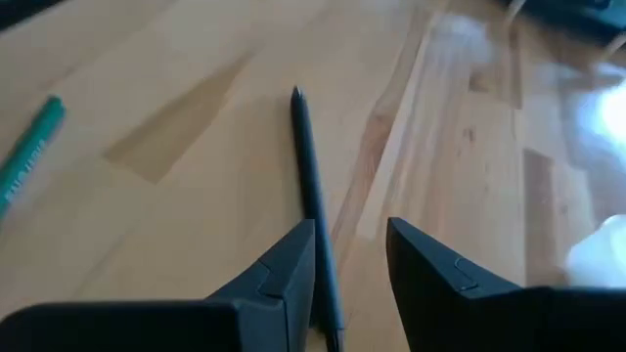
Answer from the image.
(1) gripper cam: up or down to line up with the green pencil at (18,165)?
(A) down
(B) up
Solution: (B)
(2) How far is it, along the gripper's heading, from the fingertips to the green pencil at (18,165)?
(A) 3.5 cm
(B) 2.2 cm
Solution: (A)
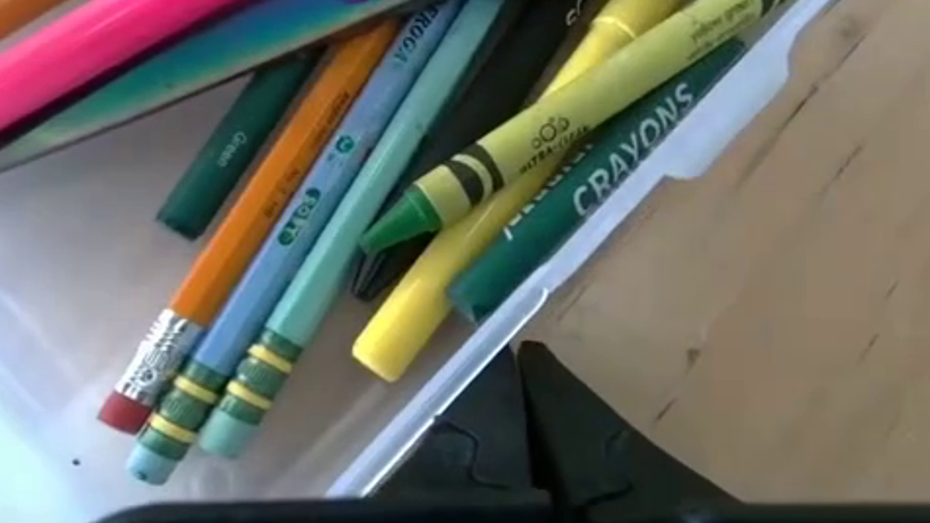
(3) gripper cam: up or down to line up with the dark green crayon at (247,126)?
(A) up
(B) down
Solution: (A)
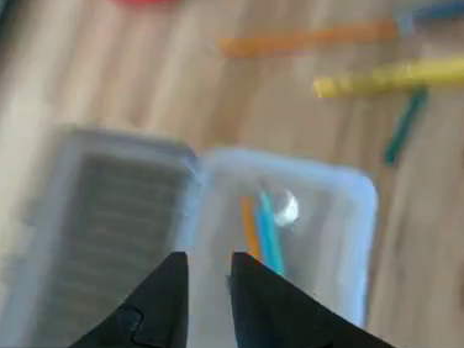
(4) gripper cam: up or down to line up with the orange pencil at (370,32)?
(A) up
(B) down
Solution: (A)
